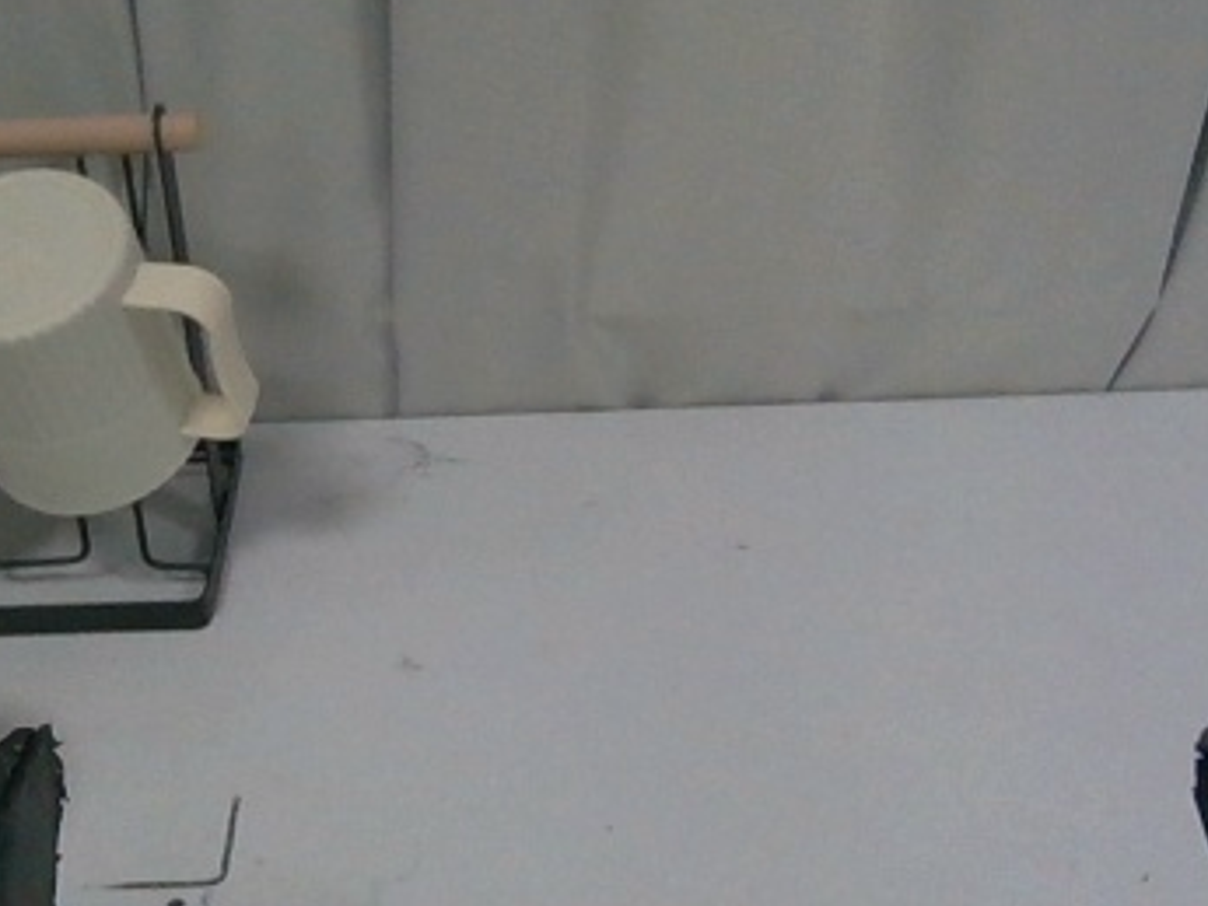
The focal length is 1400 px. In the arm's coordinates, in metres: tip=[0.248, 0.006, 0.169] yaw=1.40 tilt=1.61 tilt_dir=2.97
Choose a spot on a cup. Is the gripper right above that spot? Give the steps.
Cup: pixel (33, 302)
Spot straight below the gripper: below the picture
Error right in the picture ≈ -0.142 m
Error up in the picture ≈ 0.318 m
Picture right, in the arm's axes = (cos(yaw), sin(yaw)) = (cos(1.40), sin(1.40)) = (0.170, 0.985)
Picture up, in the arm's axes = (-sin(yaw), cos(yaw)) = (-0.985, 0.170)
Move = error right × picture right + error up × picture up = -0.142 × (0.170, 0.985) + 0.318 × (-0.985, 0.170) = (-0.337, -0.086) m
Target = tip + move = (0.248, 0.006) + (-0.337, -0.086) = (-0.089, -0.080) m
Distance to move = √((-0.337)² + (-0.086)²) = 0.348 m
Lined up (within 0.02 m)? 0.348 ≥ 0.02, so no
